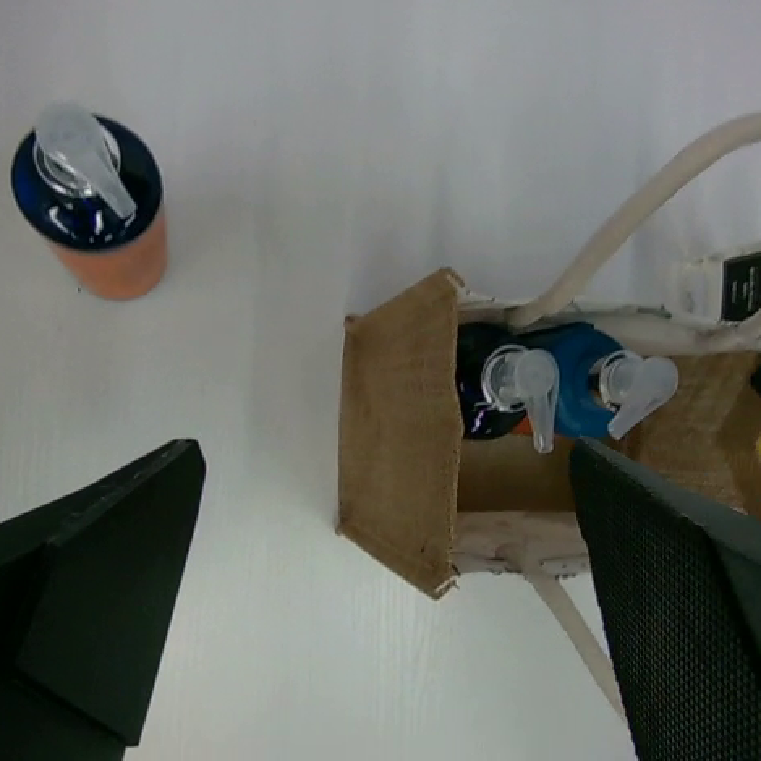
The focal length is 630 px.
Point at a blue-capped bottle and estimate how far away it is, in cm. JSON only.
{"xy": [85, 174], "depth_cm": 20.8}
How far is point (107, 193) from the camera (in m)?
0.211
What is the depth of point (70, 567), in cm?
9.0
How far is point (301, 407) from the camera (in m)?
0.403
